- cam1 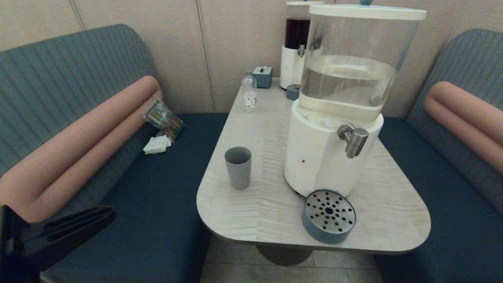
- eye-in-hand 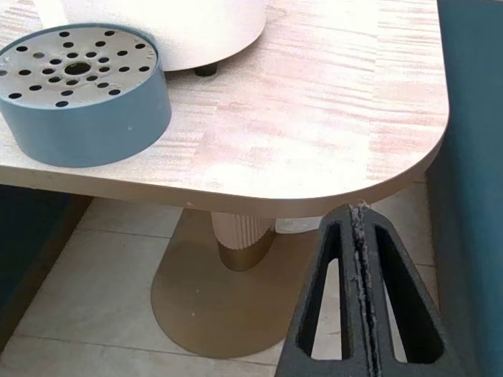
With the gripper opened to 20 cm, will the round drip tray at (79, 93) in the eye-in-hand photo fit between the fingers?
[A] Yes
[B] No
A
